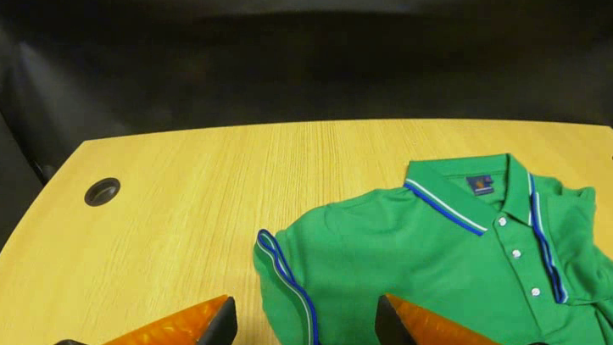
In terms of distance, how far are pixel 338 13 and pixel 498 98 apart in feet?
1.10

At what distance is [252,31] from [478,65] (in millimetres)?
348

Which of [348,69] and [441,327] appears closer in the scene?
[441,327]

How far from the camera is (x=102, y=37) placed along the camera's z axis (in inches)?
10.14

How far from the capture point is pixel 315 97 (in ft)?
1.26

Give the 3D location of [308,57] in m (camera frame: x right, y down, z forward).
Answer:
(0.001, -0.174, 0.332)

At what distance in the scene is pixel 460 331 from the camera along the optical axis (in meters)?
0.08

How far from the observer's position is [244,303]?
0.18 metres

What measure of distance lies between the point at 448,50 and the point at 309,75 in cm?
21.5

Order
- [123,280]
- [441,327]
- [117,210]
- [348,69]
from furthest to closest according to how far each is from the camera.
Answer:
[348,69] → [117,210] → [123,280] → [441,327]

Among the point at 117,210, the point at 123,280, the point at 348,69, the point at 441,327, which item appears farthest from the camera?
the point at 348,69

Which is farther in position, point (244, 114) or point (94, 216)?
point (244, 114)

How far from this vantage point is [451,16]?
10.89 inches

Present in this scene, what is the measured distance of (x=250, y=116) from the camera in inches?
15.78

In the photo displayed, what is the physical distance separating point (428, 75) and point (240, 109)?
293 mm

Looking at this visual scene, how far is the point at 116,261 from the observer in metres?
0.21

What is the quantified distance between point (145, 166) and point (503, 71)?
580 mm

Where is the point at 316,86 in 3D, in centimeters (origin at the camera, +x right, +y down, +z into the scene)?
(1.4, -13.9, 37.0)

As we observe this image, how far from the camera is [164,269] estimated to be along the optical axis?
205 mm

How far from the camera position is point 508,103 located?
0.40 m

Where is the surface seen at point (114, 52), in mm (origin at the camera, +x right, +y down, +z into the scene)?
(-277, -192, 281)

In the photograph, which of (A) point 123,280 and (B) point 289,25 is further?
(B) point 289,25

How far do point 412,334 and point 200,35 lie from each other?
385 millimetres
